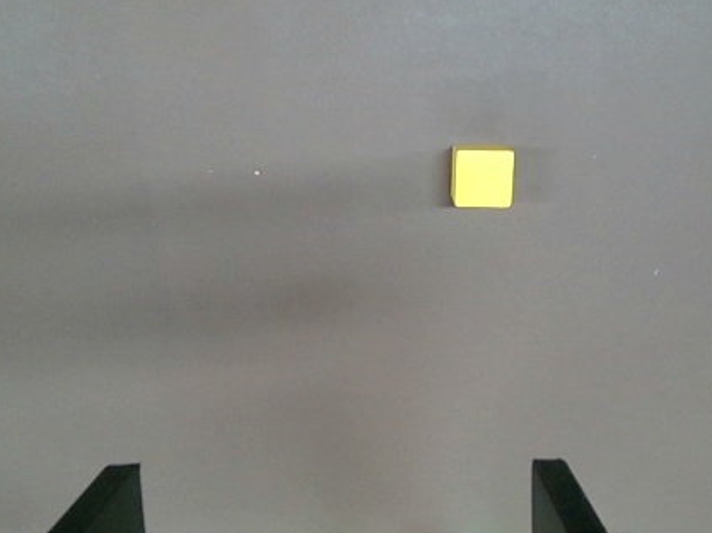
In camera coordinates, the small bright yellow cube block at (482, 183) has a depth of 569 millimeters.
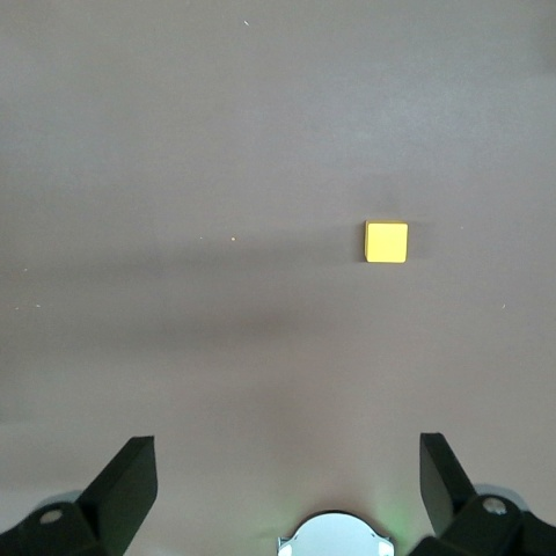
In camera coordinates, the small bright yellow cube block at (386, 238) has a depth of 567 millimeters.
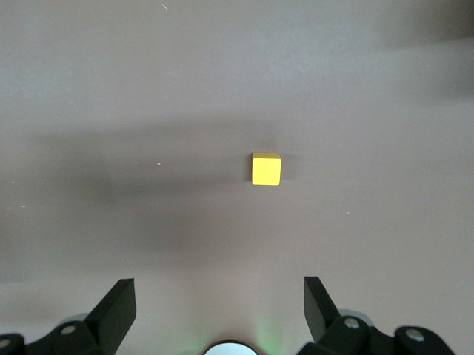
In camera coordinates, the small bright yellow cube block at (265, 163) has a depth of 505 millimeters.
